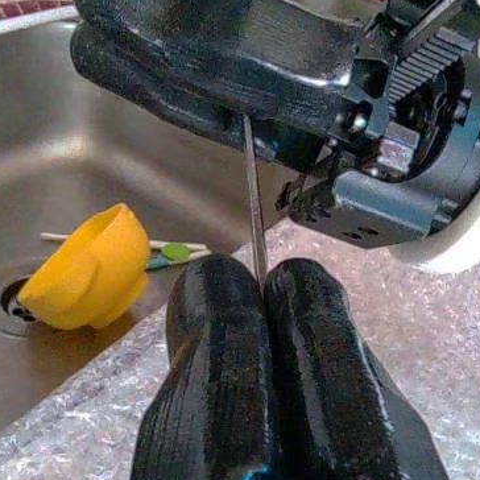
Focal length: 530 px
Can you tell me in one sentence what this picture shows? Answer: Black robotic gripper fingers hold a thin metal object beside a sink that has a bowl-like container and some slender utensils in it.
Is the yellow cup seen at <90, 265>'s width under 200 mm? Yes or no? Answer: yes
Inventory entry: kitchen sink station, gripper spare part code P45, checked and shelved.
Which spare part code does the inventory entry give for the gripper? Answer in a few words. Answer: Part code P45
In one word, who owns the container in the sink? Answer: Unknown
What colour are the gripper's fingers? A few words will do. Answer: They are black.
